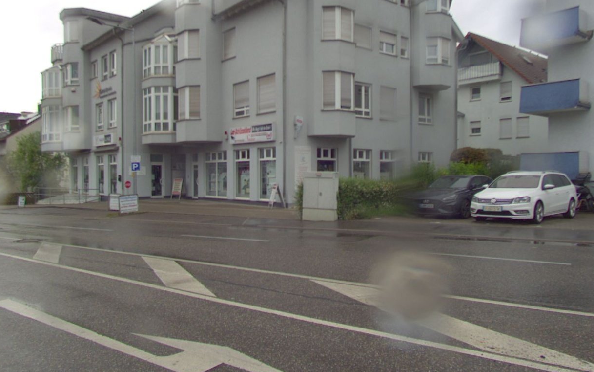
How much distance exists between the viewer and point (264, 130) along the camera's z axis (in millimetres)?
22152

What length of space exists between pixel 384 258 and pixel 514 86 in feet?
110

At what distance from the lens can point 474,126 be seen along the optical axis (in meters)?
40.2

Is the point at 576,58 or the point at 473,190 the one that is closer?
the point at 473,190

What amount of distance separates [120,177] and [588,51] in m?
23.2

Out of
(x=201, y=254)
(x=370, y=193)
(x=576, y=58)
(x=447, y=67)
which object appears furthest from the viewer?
(x=447, y=67)

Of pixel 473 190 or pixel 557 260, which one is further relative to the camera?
pixel 473 190

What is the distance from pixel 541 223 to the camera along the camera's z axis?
1394 centimetres

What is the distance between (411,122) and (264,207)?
9.99 metres

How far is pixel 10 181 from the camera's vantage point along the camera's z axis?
4497 centimetres

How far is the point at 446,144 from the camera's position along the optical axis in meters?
29.4

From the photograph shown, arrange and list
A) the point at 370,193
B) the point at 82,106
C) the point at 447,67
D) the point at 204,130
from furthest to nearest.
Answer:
1. the point at 82,106
2. the point at 447,67
3. the point at 204,130
4. the point at 370,193

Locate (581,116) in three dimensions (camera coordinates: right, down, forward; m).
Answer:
(11.03, -2.65, 19.78)

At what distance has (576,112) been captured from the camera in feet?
65.3

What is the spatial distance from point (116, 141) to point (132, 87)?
3.24 metres

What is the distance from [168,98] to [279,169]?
27.4 feet

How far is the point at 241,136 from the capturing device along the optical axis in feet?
76.9

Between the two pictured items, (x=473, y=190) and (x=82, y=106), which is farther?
(x=82, y=106)

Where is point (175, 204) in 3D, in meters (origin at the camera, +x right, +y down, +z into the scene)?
(-6.71, 0.98, 26.37)

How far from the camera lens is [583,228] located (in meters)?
13.3

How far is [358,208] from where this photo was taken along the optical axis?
54.1 ft

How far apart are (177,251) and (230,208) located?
502 inches

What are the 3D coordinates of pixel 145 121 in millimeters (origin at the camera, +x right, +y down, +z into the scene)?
(-8547, -3524, 26783)
